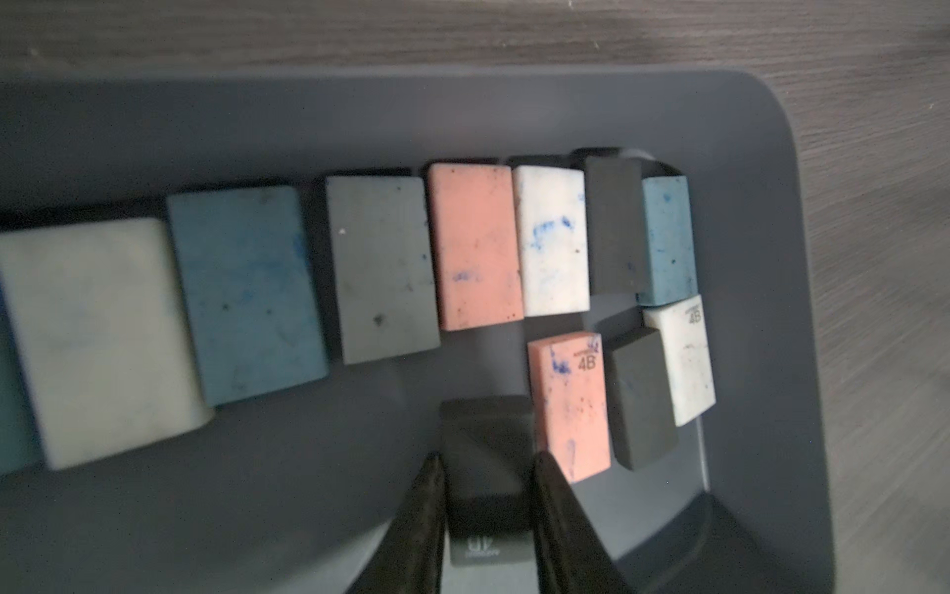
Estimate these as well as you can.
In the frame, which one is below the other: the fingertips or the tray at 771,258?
the fingertips

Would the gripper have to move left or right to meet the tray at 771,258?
right

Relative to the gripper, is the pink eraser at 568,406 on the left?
no

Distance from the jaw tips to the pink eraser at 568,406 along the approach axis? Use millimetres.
18 mm

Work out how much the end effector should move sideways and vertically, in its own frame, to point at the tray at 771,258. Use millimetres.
right: 101 mm, up: 44 mm

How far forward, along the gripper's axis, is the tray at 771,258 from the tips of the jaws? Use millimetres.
46 mm

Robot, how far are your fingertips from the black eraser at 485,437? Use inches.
0.8 in

